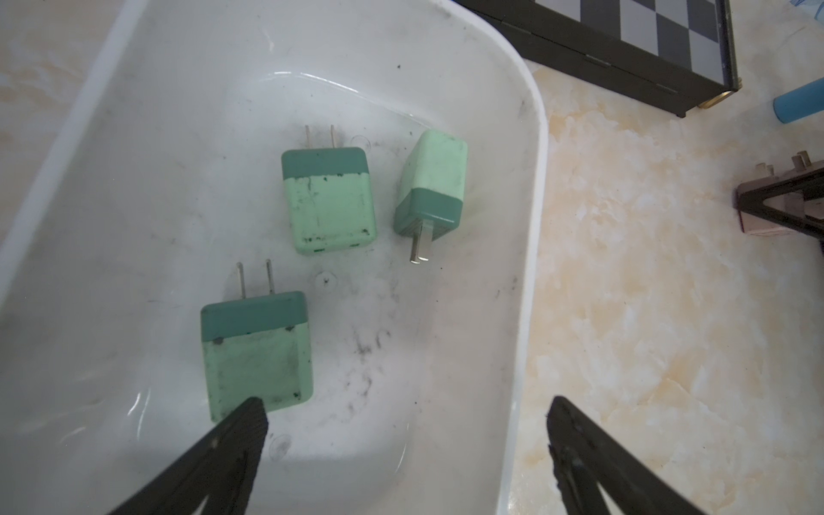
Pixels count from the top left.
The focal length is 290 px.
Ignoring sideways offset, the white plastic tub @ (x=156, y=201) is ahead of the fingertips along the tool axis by 5.3 cm.
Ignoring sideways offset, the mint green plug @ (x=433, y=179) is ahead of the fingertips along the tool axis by 7.6 cm.
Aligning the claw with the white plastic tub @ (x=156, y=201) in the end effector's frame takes 10.5 cm to the left and 5.2 cm up.
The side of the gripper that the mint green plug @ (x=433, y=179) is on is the right.
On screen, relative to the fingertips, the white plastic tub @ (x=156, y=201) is higher.
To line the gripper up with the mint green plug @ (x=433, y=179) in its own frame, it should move 1.1 cm to the right and 5.5 cm up.
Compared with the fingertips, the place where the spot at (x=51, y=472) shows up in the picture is lower.
